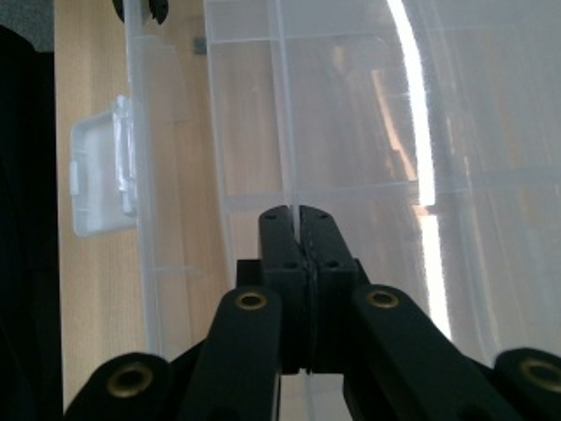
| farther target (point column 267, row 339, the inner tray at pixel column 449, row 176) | inner tray at pixel column 449, row 176 |
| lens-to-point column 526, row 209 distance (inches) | 11.2 |
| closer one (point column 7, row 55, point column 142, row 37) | point column 142, row 37 |
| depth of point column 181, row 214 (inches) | 11.0 |
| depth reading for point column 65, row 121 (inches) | 11.2 |
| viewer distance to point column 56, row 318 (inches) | 11.2 |
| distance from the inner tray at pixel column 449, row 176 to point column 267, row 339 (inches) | 10.0 |
